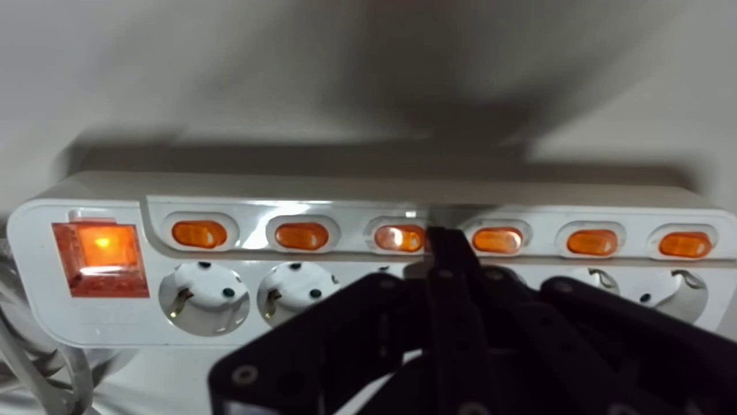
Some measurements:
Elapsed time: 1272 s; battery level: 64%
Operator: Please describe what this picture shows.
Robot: The picture shows a dark gripper positioned over a white power strip with a row of orange switches and a larger, glowing square switch at its left end.
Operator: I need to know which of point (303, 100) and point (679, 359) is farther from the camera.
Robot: point (303, 100)
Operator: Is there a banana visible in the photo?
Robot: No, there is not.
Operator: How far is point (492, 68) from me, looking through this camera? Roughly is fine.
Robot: 19 centimetres
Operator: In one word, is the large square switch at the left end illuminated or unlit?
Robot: Illuminated
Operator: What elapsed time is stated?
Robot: 1272 s
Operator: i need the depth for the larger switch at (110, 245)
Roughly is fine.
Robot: 17 centimetres
